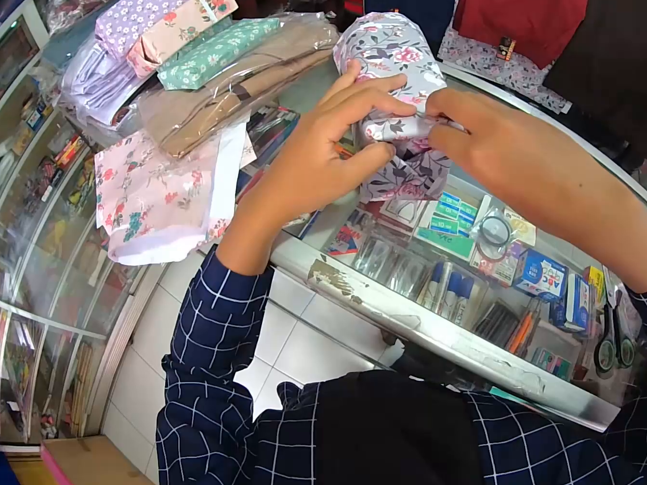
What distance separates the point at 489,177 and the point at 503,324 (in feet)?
1.223

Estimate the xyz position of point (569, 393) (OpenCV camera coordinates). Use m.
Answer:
(0.224, 0.141, 0.177)

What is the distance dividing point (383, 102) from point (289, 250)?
150 mm

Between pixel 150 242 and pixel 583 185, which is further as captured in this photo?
pixel 150 242

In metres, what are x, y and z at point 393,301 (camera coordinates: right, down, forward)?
(0.057, 0.049, 0.239)

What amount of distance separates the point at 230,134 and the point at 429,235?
34.1cm

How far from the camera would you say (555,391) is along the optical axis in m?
0.182

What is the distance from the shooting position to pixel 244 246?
22.7cm

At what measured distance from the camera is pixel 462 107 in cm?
14.4

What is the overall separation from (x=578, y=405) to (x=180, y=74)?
57.1 centimetres

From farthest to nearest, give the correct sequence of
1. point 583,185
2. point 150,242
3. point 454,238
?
point 454,238, point 150,242, point 583,185

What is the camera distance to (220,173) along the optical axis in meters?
0.312

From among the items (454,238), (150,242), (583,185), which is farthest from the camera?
(454,238)

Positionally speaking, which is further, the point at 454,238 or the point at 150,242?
the point at 454,238

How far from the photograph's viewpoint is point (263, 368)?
1.224 metres

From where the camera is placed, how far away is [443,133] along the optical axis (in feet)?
0.518

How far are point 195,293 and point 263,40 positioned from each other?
1.144 feet

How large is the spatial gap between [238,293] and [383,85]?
0.209 meters

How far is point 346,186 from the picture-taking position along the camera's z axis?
20.1cm

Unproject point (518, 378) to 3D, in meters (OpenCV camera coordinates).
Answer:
(0.167, 0.119, 0.197)

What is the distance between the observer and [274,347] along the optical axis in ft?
4.151

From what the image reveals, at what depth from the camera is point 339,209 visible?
0.954ft
